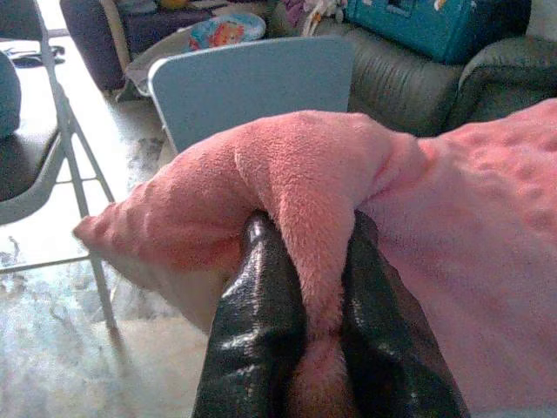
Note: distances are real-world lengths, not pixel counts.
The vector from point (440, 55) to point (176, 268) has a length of 46.0 in.
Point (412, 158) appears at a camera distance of 4.2 in.
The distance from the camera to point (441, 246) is 4.2 in.
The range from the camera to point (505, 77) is 34.6 in.
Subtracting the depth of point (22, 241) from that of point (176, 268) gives -36.9 in.
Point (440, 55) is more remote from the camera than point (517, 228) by 36.9 in.
